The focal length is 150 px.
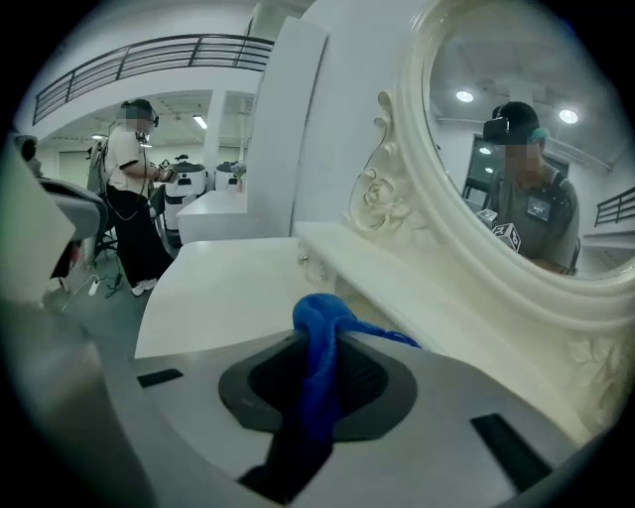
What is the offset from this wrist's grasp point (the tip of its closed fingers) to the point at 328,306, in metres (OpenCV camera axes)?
(0.013, -0.013, 0.008)

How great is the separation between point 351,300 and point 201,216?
0.82m

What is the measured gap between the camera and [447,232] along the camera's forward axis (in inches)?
6.50

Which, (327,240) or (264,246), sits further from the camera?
(264,246)

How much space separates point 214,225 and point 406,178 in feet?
2.79

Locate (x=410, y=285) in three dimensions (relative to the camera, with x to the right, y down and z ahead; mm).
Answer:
(124, 42, 189)

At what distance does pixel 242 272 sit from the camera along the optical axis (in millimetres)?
291

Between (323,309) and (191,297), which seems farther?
(191,297)

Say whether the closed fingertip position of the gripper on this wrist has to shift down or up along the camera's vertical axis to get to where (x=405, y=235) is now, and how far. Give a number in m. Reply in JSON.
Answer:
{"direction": "up", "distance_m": 0.086}

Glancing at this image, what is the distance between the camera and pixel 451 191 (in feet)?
0.51

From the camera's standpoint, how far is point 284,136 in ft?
2.02

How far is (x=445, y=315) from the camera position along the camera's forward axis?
0.464 ft

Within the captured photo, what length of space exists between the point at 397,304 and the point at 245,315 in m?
0.21

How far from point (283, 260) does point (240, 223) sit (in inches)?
21.50

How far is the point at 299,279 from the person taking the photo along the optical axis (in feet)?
1.00

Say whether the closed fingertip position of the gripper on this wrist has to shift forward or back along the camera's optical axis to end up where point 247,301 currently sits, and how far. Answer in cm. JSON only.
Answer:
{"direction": "forward", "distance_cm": 12.2}

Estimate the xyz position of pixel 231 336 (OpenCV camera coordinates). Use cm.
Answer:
(-11.9, 10.9, 16.7)

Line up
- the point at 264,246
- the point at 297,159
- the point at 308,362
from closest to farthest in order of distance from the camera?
the point at 308,362 → the point at 264,246 → the point at 297,159

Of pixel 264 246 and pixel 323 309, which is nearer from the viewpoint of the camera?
pixel 323 309

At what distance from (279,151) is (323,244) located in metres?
0.67

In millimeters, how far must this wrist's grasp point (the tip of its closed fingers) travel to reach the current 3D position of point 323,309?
15

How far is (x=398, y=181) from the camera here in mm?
227

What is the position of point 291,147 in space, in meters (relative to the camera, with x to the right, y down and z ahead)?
(-0.154, -0.546, 0.653)

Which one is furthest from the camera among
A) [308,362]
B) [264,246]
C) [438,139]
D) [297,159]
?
[297,159]

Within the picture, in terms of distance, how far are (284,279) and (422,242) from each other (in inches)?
10.25

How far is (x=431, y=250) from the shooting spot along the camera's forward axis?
0.649 ft

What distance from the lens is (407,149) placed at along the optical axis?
0.20 m
